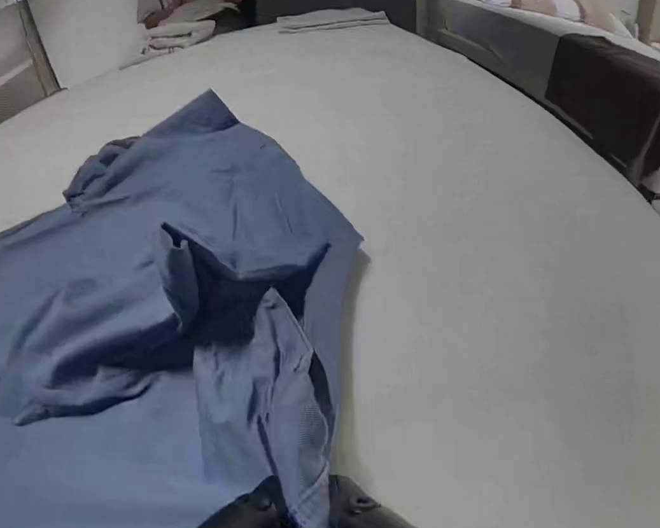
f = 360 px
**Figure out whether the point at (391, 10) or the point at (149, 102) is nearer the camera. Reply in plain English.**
The point at (149, 102) is in front.

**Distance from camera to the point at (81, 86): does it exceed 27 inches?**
yes

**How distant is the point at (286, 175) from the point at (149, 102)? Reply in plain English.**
That's roughly 17.7 inches.

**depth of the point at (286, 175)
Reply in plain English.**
It's roughly 11.3 inches from the lens.

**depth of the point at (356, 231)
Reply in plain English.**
Around 9.6 inches.

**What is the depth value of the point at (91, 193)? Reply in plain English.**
The point at (91, 193) sits about 12.3 inches away.

